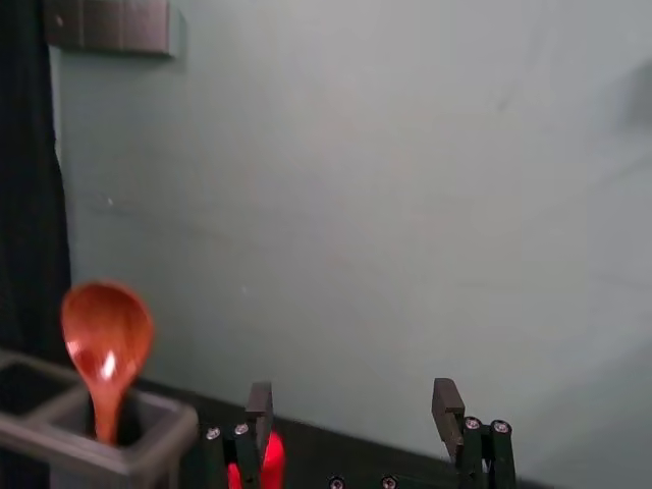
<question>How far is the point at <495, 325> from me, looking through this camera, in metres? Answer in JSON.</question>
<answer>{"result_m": 0.721}</answer>
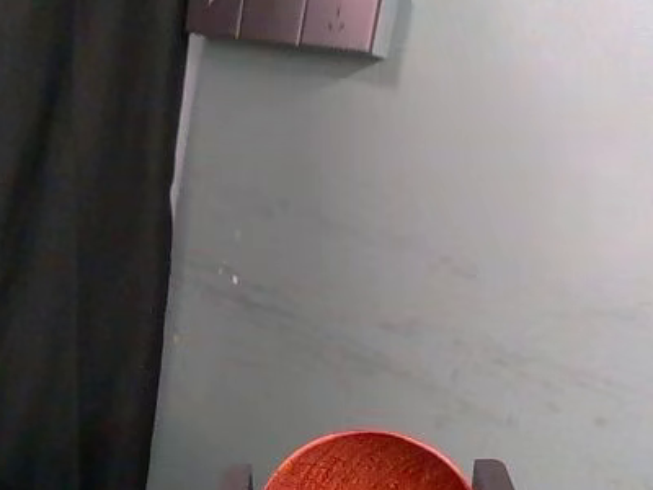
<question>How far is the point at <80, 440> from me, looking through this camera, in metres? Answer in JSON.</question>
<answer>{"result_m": 0.881}</answer>
